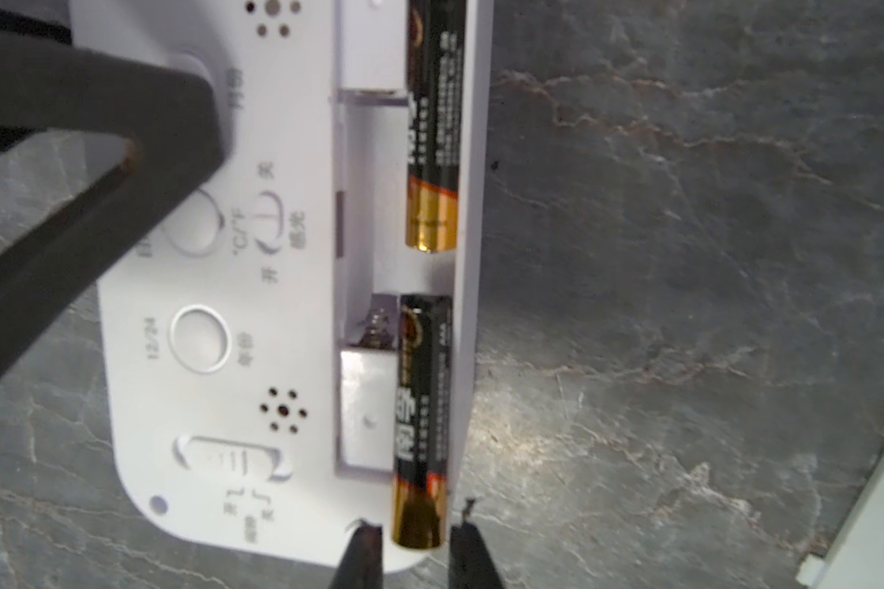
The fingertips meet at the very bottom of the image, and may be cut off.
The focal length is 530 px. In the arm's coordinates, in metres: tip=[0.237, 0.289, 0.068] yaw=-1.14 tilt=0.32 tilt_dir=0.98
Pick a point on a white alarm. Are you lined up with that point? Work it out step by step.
White alarm: at (296, 306)
Where the gripper would land: (414, 552)
Error right in the picture ≈ -0.025 m
Error up in the picture ≈ 0.040 m
Picture right, in the arm's axes = (cos(yaw), sin(yaw)) = (cos(-1.14), sin(-1.14)) = (0.418, -0.909)
Picture up, in the arm's axes = (-sin(yaw), cos(yaw)) = (0.909, 0.418)
Move = error right × picture right + error up × picture up = -0.025 × (0.418, -0.909) + 0.040 × (0.909, 0.418) = (0.026, 0.039) m
Goal = tip + move = (0.237, 0.289) + (0.026, 0.039) = (0.263, 0.328) m
Distance to move = √(0.026² + 0.039²) = 0.047 m
Lined up (within 0.02 m)? 0.047 ≥ 0.02, so no
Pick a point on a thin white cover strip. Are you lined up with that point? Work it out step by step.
Thin white cover strip: at (878, 575)
Where the gripper would land: (414, 552)
Error right in the picture ≈ 0.113 m
Error up in the picture ≈ -0.033 m
Picture right, in the arm's axes = (cos(yaw), sin(yaw)) = (cos(-1.14), sin(-1.14)) = (0.418, -0.909)
Picture up, in the arm's axes = (-sin(yaw), cos(yaw)) = (0.909, 0.418)
Move = error right × picture right + error up × picture up = 0.113 × (0.418, -0.909) + (-0.033) × (0.909, 0.418) = (0.017, -0.117) m
Goal = tip + move = (0.237, 0.289) + (0.017, -0.117) = (0.254, 0.172) m
Distance to move = √(0.017² + (-0.117)²) = 0.118 m
Lined up (within 0.02 m)? 0.118 ≥ 0.02, so no
